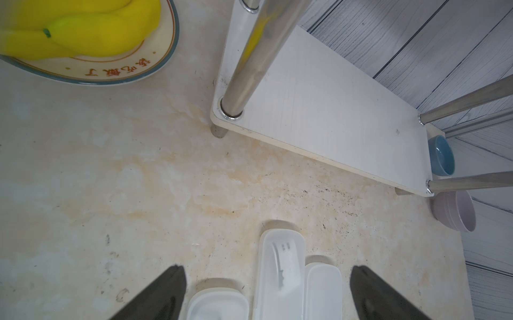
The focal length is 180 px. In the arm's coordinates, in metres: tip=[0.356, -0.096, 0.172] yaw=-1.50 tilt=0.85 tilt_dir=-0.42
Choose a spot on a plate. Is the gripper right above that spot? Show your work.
Plate: at (125, 68)
Spot straight below the gripper: (204, 241)
Gap right in the picture ≈ -0.108 m
Gap up in the picture ≈ 0.187 m
Picture right, in the arm's axes = (cos(yaw), sin(yaw)) = (cos(-1.50), sin(-1.50)) = (0.071, -0.997)
Picture up, in the arm's axes = (-sin(yaw), cos(yaw)) = (0.997, 0.071)
Move = gap right · picture right + gap up · picture up = -0.108 · (0.071, -0.997) + 0.187 · (0.997, 0.071) = (0.179, 0.121) m
New position = tip + move = (0.356, -0.096) + (0.179, 0.121) = (0.535, 0.025) m
Distance to move = √(0.179² + 0.121²) = 0.216 m
Lined up (within 0.02 m)? 0.216 ≥ 0.02, so no
